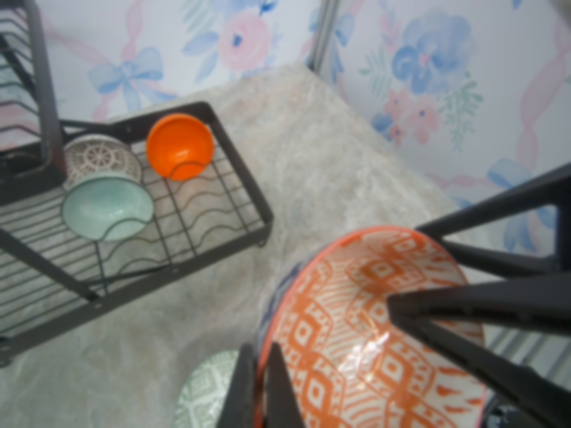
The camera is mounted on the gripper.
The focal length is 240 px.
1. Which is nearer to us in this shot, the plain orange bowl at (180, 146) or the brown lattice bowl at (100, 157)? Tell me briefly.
The brown lattice bowl is the nearer one.
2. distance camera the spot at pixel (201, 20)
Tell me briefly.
It's about 48.3 cm away.
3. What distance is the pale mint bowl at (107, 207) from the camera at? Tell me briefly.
Looks like 34.1 cm.
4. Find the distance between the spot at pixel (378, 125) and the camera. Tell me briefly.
Depth: 67.4 cm.
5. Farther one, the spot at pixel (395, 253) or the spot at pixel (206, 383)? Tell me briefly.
The spot at pixel (206, 383), I'd say.
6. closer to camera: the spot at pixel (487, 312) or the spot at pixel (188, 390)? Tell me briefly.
That would be the spot at pixel (487, 312).
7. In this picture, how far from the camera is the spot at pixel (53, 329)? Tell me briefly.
The depth is 25.8 cm.
